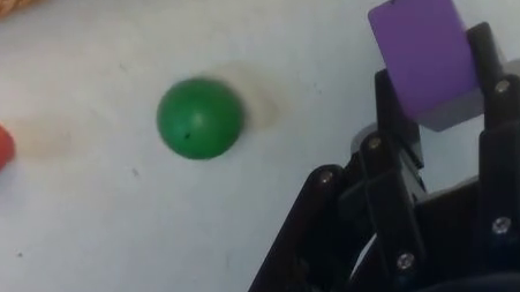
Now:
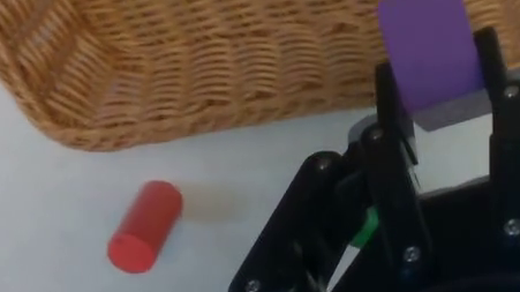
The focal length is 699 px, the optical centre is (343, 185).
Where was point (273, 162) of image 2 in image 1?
[90, 83]
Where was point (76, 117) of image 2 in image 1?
out of view
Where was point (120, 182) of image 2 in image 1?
out of view
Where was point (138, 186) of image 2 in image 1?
out of view
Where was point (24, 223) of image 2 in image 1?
out of view
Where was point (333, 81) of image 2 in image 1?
out of view
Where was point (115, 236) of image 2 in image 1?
out of view
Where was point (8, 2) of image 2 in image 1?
out of view
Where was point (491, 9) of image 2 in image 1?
out of view
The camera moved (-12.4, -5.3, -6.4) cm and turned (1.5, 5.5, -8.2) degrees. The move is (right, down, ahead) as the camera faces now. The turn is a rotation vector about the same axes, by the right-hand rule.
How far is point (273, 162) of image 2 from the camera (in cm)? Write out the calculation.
Match in image 1: (90, 83)
Lens distortion: small
Corrected for the turn = (90, 83) rotated by (-1.5, -5.5, 8.2) degrees = (29, 57)
Shift in x = 29 - 273 = -244 px
Pixels from centre = 29 - 343 = -314 px
Depth = (focal length × move right - pixels from centre × move ahead) / shift = (699 × (-12.4) - (-314) × (-6.4)) / (-244) = (-8667.6 - 2009.6) / (-244) = -10677.2 / (-244) = 43.8 cm
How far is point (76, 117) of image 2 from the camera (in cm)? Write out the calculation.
Match in image 1: out of view, so can't triangulate
Depth ≈ 38.4 cm
